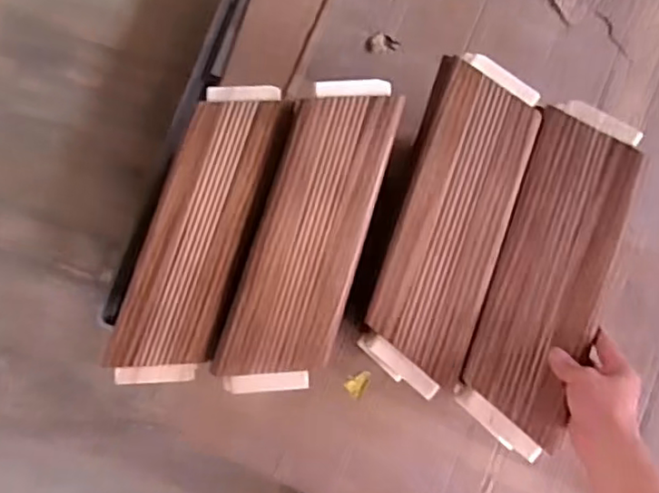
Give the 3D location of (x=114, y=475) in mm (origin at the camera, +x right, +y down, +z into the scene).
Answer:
(-425, 453, 1174)

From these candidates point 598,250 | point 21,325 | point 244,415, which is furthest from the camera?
point 21,325

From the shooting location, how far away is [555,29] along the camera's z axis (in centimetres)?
104.1

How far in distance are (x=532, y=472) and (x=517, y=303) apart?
443mm

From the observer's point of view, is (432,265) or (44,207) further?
(44,207)

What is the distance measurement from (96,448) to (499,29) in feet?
3.602

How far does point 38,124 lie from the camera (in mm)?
1195

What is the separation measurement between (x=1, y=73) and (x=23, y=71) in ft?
0.154

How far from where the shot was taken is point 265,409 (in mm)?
990

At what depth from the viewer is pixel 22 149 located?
1189mm

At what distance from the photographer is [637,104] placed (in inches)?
41.87

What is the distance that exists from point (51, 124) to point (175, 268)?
26.64 inches

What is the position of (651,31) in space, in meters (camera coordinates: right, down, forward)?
(0.565, -0.379, 1.058)

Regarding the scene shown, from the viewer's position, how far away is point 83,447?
1.178 metres

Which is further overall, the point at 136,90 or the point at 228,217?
the point at 136,90

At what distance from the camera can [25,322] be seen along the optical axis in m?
1.170

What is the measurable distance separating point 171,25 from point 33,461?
36.95 inches

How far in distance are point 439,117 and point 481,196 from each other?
0.343 ft

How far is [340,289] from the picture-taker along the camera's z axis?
684 mm

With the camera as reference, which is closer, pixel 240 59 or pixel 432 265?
pixel 432 265

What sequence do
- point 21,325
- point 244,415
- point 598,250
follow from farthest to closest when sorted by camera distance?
point 21,325, point 244,415, point 598,250

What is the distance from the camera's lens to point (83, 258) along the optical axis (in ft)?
3.900

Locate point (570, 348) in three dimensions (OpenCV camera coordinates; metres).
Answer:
(0.256, 0.108, 0.644)
